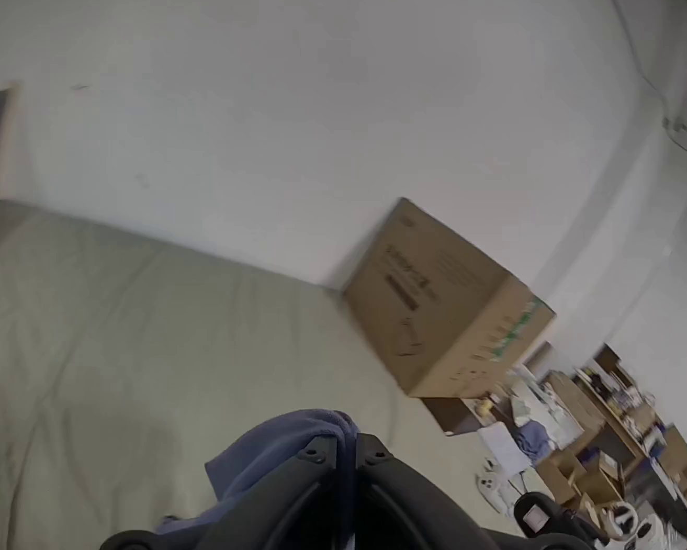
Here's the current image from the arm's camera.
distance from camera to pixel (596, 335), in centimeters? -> Approx. 209.9 centimeters
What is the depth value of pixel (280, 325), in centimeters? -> Approx. 85.9 centimeters
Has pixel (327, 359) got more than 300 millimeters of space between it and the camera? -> Yep
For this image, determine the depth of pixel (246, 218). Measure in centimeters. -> Approx. 101.1 centimeters
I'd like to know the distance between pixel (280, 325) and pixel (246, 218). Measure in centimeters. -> Approx. 41.3 centimeters
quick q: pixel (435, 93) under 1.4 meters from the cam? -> Yep
